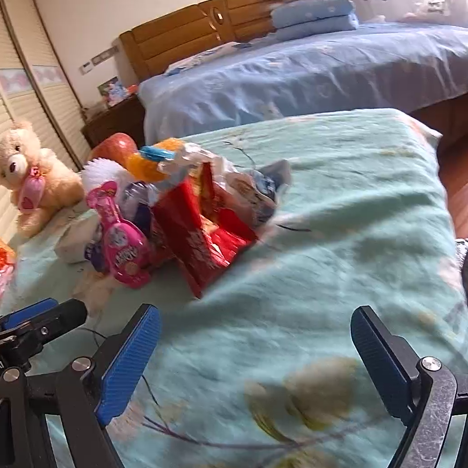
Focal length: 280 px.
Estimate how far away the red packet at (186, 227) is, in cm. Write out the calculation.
Real size ≈ 5.6 cm
Edge pixels: (158, 200), (227, 266)
Size in pixels = sqrt((227 - 158)^2 + (266 - 200)^2) = 95 px
Depth = focal length * real size / size in pixels = 280 * 5.6 / 95 = 16.5 cm
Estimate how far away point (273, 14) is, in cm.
133.1
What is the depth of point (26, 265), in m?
0.336
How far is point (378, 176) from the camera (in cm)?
22.0
